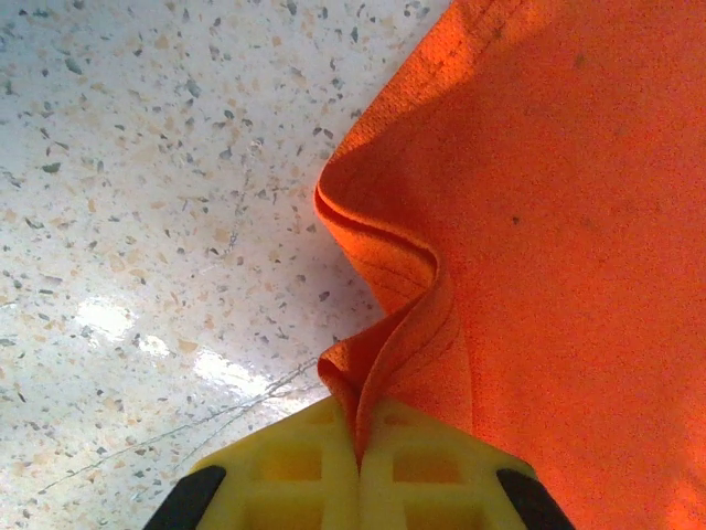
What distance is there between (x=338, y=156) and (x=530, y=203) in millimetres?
60

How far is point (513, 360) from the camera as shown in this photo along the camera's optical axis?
142 mm

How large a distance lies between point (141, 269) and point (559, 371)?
13.8 cm

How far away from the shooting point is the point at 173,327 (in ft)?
0.408

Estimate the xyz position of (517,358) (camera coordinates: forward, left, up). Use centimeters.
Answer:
(14.3, -5.5, -3.1)

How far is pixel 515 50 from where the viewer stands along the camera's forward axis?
0.117 meters

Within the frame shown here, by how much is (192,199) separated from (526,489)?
0.101 meters

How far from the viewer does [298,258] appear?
12.4 cm

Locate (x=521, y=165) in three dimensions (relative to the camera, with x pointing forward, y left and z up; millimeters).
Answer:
(126, -50, 29)

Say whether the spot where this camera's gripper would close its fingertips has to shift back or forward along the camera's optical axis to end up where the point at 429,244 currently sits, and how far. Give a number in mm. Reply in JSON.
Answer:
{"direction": "forward", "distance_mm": 27}

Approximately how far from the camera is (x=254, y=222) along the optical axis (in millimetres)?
120

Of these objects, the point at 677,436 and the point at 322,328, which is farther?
the point at 677,436

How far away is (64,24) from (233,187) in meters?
0.053

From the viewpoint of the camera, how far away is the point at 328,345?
0.133 m

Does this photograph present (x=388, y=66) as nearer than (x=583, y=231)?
Yes

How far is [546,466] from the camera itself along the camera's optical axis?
0.511 feet

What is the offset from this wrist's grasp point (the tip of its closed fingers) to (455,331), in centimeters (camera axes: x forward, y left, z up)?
(3.3, -2.9, 1.5)

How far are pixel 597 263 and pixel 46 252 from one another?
164mm

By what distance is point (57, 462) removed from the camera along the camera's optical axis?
0.130 meters

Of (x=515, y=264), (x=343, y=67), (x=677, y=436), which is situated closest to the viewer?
(x=343, y=67)

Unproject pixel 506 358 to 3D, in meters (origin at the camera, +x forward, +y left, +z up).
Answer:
(0.142, -0.051, -0.031)

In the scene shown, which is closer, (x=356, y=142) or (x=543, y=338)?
(x=356, y=142)

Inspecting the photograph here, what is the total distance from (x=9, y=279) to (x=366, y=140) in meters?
0.104

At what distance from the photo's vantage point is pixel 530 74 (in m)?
0.119

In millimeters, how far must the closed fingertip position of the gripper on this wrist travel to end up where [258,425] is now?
56

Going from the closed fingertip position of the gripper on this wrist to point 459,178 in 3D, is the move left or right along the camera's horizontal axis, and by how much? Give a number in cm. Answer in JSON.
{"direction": "right", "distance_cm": 2.9}

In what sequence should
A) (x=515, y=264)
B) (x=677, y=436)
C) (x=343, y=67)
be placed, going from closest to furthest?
(x=343, y=67) < (x=515, y=264) < (x=677, y=436)
